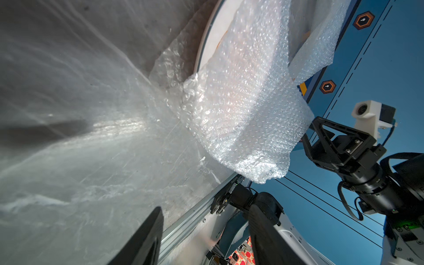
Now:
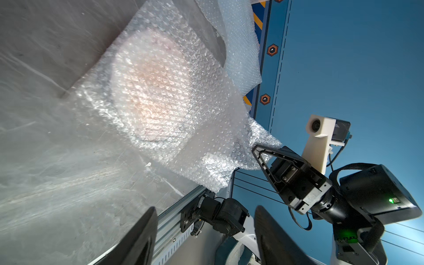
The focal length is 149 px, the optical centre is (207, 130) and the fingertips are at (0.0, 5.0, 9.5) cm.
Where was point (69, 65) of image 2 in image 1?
[151, 30]
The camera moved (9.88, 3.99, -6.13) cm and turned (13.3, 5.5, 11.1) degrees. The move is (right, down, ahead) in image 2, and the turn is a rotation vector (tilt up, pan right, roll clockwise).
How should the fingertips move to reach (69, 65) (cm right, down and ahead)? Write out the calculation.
Same point in image 1: (151, 30)
Lens distortion: small
With the camera's turn undone = (151, 30) rotated by (-13.3, -5.5, -11.1) degrees = (127, 83)
Disparity in x = 127 − 69 = 58 px
Pixels from centre = 127 − 207 = -80 px
Depth = (focal length × move right − pixels from centre × move ahead) / disparity = (149 × 9.88 − (-80) × (-6.13)) / 58 = (1472.12 − 490.4) / 58 = 981.72 / 58 = 16.9 cm
Right of the camera ≈ -15.7 cm
Down from the camera ≈ -7.0 cm
Offset = (right, down, depth) − fingertips = (-15.7, -7.0, 16.9) − (0.0, 5.0, 9.5) = (-15.7, -12.0, 7.4) cm
Between the fingers? no
